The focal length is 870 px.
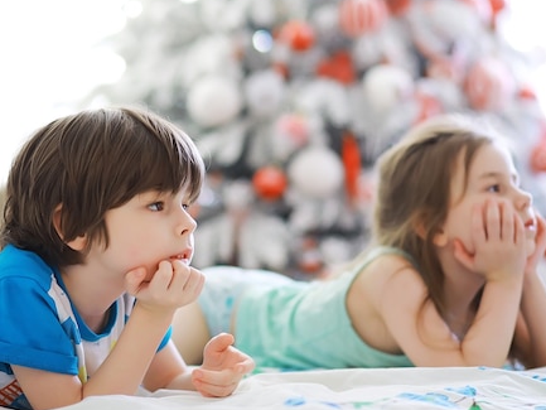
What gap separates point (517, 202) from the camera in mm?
1661

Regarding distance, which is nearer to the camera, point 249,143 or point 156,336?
point 156,336

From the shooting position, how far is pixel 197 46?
2891mm

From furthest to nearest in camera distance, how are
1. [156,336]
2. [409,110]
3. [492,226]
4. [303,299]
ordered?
[409,110]
[303,299]
[492,226]
[156,336]

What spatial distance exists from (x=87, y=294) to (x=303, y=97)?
1.69 m

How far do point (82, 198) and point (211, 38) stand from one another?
180 cm

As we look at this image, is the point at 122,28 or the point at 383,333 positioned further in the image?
the point at 122,28

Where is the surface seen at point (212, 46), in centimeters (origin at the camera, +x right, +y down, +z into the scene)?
(-20, -52, 283)

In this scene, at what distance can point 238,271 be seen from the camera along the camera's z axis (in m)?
2.14

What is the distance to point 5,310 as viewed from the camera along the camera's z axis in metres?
1.10

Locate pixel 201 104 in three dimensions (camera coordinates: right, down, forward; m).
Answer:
(-0.23, -0.32, 2.77)

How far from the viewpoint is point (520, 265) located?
62.5 inches

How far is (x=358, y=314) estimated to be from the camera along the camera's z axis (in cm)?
171

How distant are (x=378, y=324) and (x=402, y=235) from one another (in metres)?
0.18

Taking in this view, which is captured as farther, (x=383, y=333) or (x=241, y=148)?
(x=241, y=148)

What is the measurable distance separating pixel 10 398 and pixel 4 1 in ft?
7.47

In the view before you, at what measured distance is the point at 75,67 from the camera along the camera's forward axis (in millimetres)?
3281

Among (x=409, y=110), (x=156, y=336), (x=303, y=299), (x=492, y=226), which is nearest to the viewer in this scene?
(x=156, y=336)

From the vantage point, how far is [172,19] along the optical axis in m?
2.96

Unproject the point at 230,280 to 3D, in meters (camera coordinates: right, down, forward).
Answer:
(-0.10, 0.18, 2.05)

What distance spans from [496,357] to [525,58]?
1901mm

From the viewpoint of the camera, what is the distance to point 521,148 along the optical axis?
9.94 ft

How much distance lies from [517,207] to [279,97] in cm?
129
